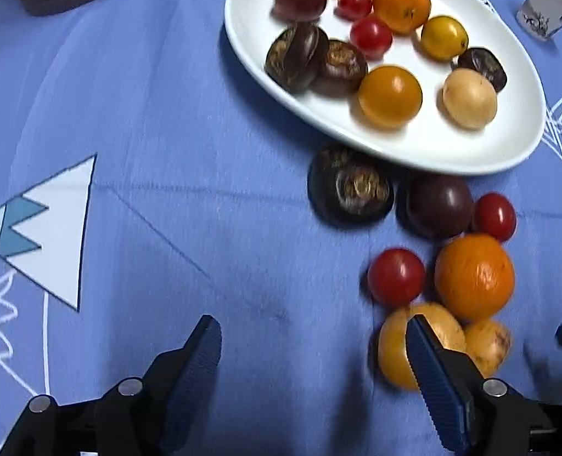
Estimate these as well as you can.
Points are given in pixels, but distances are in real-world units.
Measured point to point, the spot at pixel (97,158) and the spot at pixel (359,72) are 7 inches apart.
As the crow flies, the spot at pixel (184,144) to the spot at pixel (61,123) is 4 inches.
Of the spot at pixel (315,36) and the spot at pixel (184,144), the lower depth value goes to the spot at pixel (315,36).
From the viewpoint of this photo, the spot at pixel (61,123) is 7 inches away.
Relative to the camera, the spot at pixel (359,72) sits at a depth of 7 inches.
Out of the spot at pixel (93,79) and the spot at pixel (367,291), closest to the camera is the spot at pixel (367,291).
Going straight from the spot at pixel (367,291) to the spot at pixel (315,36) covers 6 inches.
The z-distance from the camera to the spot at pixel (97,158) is 7 inches.
